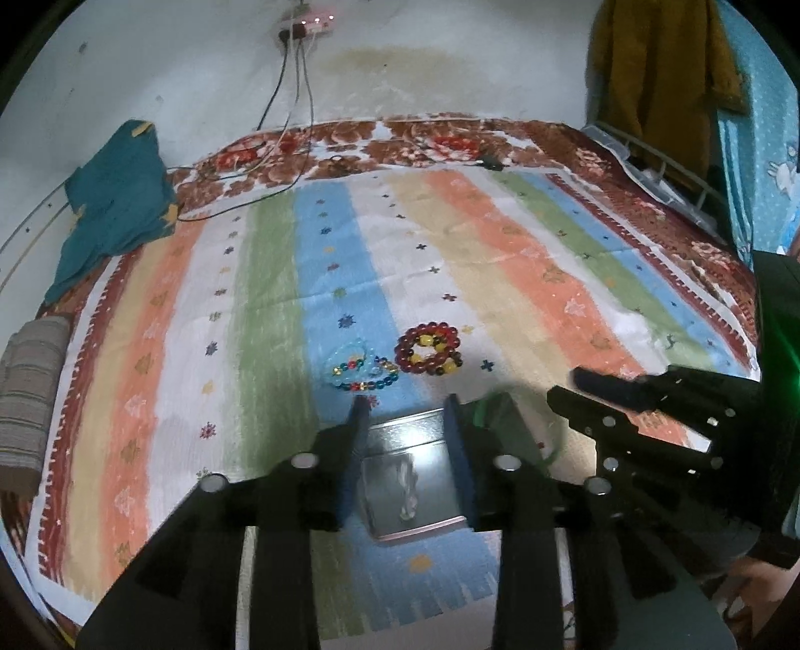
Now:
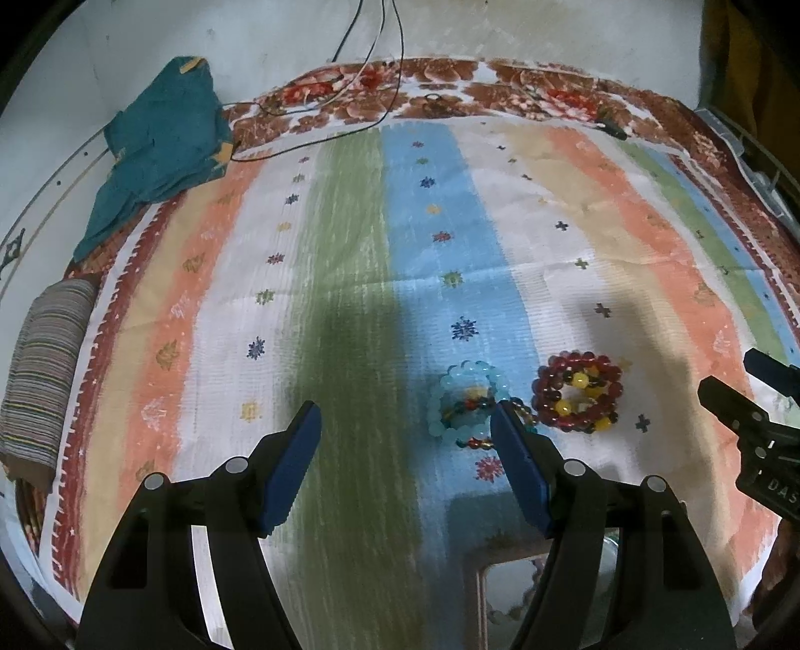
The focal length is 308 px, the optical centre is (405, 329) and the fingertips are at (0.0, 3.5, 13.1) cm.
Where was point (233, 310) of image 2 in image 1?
[193, 327]
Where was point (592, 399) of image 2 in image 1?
[437, 351]
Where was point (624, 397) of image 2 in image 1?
[464, 348]
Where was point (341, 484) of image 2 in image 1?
[270, 420]
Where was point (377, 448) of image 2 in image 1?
[292, 396]
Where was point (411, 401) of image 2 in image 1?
[313, 367]
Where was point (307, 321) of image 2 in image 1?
[244, 328]
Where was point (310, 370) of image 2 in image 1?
[247, 357]
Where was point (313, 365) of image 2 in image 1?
[249, 354]
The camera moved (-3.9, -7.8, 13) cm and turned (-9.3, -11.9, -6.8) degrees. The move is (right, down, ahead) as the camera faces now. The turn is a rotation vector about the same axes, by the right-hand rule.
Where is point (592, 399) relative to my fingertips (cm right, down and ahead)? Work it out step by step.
In image 1: (437, 351)
Lens distortion: too large to triangulate
Depth ≈ 20.6 cm
Right of the camera ≈ 14.8 cm
Down from the camera ≈ 5.5 cm
Offset = (right, down, depth) − fingertips = (14.8, 5.5, 20.6) − (0.0, 3.5, 13.1) = (14.8, 2.0, 7.5) cm
Would closing now pinch that exact spot? no
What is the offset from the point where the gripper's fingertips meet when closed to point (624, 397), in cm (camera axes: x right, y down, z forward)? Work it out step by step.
In image 1: (464, 348)
Lens distortion: too large to triangulate
Depth ≈ 21.1 cm
Right of the camera ≈ 18.8 cm
Down from the camera ≈ 5.8 cm
Offset = (right, down, depth) − fingertips = (18.8, 5.8, 21.1) − (0.0, 3.5, 13.1) = (18.8, 2.3, 8.0) cm
Would closing now pinch that exact spot? no
